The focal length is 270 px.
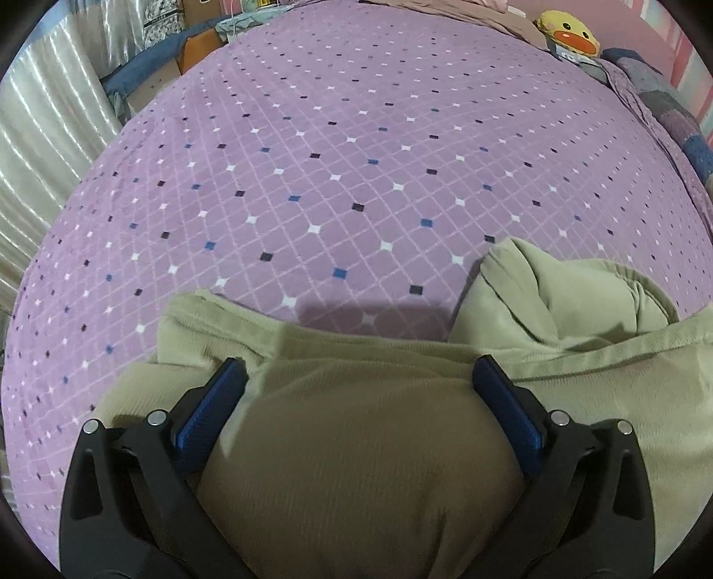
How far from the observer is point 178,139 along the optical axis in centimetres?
22.8

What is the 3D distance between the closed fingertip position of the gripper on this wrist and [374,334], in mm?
24

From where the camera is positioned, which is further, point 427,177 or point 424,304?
point 427,177

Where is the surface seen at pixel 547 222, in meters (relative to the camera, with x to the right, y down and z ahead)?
(0.158, -0.051, 0.184)

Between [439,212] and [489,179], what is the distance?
67 millimetres

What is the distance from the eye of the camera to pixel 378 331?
15.3 cm

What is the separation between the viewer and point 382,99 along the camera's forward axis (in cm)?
24.7

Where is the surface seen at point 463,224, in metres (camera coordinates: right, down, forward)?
(0.076, -0.042, 0.181)

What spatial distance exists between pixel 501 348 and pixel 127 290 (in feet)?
0.845

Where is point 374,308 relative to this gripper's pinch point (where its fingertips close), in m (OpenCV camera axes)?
(0.011, -0.021, 0.027)

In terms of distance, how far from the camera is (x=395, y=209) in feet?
0.609

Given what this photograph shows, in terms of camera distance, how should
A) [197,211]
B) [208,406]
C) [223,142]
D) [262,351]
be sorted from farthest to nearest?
1. [223,142]
2. [197,211]
3. [262,351]
4. [208,406]

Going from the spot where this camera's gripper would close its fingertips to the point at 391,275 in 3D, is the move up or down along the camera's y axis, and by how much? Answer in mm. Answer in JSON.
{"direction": "up", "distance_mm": 40}

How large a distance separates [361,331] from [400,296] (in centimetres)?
3.1

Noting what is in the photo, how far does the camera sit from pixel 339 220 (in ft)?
0.594

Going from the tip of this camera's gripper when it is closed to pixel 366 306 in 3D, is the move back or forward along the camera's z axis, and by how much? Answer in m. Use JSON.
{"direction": "forward", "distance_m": 0.027}

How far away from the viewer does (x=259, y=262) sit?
168 millimetres

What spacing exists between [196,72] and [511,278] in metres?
0.569

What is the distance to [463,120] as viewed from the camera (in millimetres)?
236

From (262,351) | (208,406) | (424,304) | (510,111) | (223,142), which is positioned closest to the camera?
(208,406)

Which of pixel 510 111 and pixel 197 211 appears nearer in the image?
pixel 197 211

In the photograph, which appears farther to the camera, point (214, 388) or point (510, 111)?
point (510, 111)

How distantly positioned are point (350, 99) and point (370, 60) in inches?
5.46

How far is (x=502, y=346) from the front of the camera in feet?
0.442

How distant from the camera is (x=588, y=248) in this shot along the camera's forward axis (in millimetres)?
176

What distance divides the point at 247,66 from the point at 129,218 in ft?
1.022

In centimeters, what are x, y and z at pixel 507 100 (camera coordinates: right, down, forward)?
(20.4, -24.7, 26.8)
